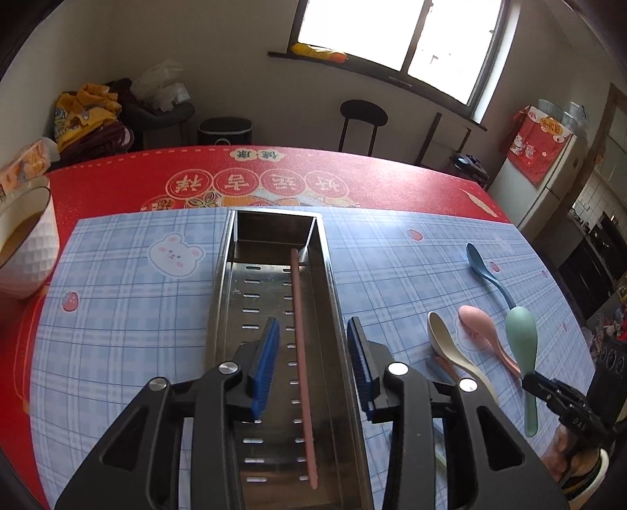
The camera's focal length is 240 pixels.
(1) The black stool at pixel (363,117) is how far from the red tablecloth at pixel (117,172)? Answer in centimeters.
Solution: 108.9
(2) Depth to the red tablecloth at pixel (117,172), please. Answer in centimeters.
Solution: 29.9
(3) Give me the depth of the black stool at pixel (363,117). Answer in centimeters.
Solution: 102.3
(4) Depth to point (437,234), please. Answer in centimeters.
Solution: 36.1
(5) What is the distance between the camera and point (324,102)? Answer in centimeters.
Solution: 99.6
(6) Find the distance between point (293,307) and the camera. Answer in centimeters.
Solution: 21.7
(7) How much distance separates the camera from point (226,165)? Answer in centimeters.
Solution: 36.2
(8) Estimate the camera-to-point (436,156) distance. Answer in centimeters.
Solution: 138.9
